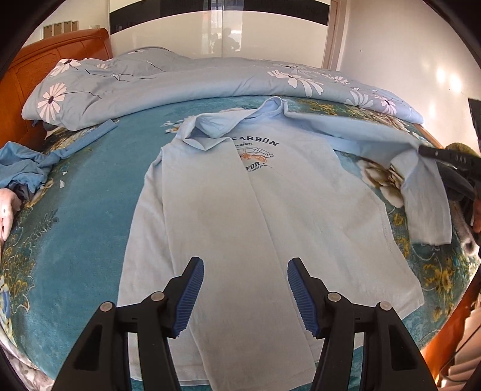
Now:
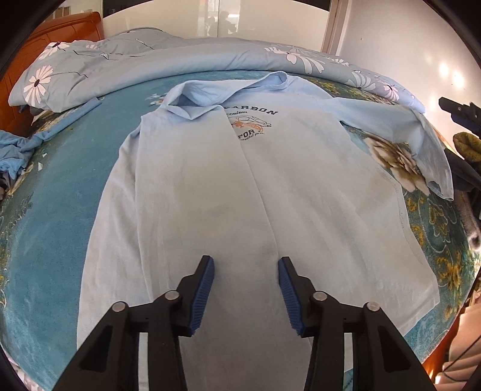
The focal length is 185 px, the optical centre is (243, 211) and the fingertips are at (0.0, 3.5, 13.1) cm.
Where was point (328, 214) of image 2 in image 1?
[319, 232]
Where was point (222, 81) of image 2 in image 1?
[228, 112]
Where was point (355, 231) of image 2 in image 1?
[341, 245]
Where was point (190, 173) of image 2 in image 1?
[207, 200]
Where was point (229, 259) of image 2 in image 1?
[240, 270]
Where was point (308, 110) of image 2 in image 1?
[306, 139]
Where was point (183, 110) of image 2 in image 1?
[198, 142]
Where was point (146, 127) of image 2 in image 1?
[167, 157]
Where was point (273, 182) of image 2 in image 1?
[274, 208]
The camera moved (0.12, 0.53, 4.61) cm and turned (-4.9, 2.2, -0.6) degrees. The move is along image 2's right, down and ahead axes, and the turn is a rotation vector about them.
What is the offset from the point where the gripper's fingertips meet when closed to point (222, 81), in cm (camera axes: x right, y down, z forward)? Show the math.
Same point in image 1: (228, 112)
Lens distortion: too large to triangulate
Depth ≈ 23.8 cm
Right of the camera ≈ -3.3 cm
Down from the camera ≈ -20.6 cm
Offset = (right, down, depth) − fingertips = (-3.3, -20.6, 23.8) − (0.0, 3.5, 13.1) = (-3.3, -24.1, 10.7) cm
Would closing now pinch that exact spot? no
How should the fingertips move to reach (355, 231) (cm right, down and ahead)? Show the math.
Same point in image 1: (341, 245)
Lens distortion: too large to triangulate
Depth ≈ 13.7 cm
Right of the camera ≈ 9.6 cm
Down from the camera ≈ 1.7 cm
Offset = (right, down, depth) − fingertips = (9.6, 1.7, 13.7) − (0.0, 3.5, 13.1) = (9.6, -1.8, 0.6) cm
Would closing now pinch that exact spot? no
